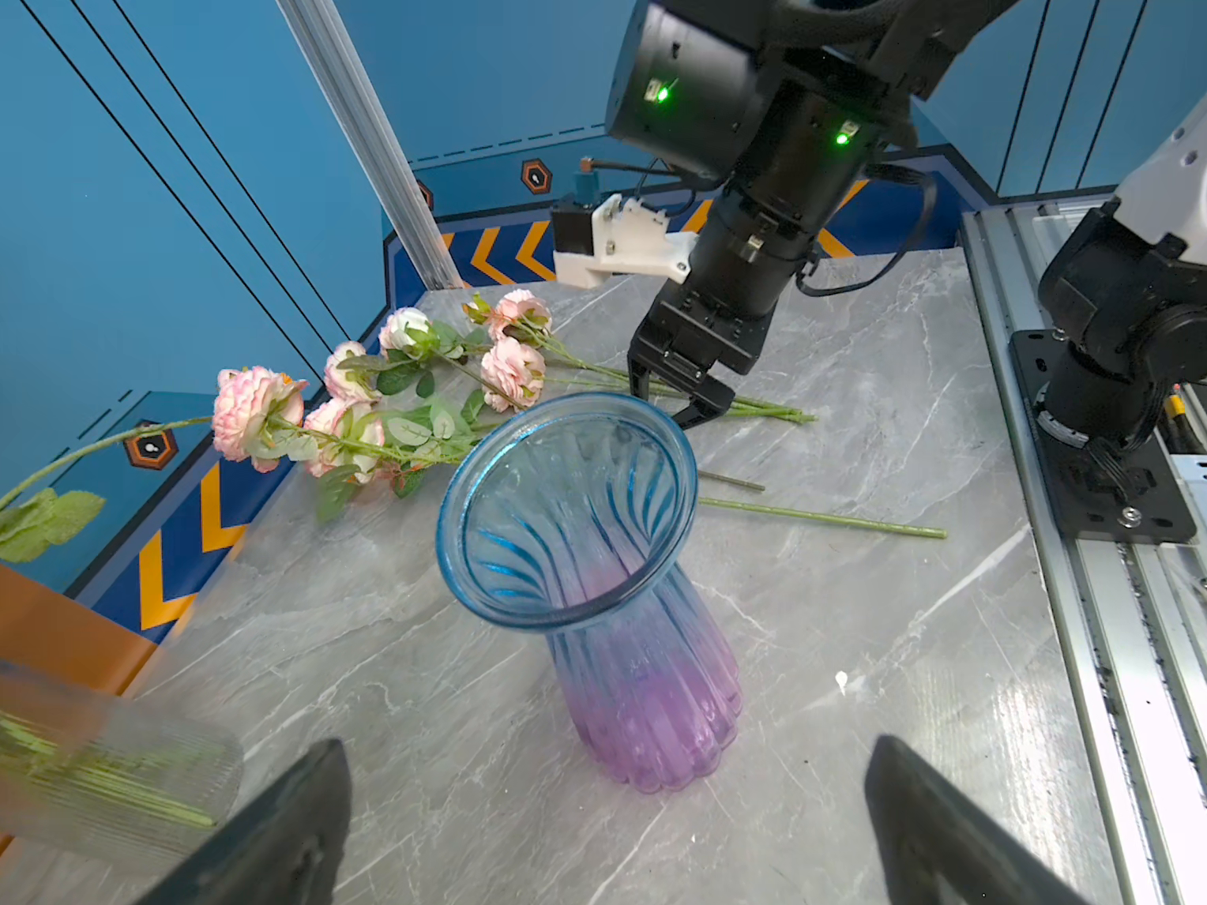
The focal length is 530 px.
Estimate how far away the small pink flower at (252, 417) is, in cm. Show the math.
Physical size ≈ 7.5 cm
Edge pixels: (238, 460), (269, 371)
Size in pixels = √((269 − 238)² + (460 − 371)²) = 94 px
Depth = focal length × physical size ÷ size in pixels = 530 × 7.5 ÷ 94 = 42.3 cm
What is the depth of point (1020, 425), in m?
0.422
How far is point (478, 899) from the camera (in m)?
0.314
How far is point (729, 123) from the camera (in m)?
0.233
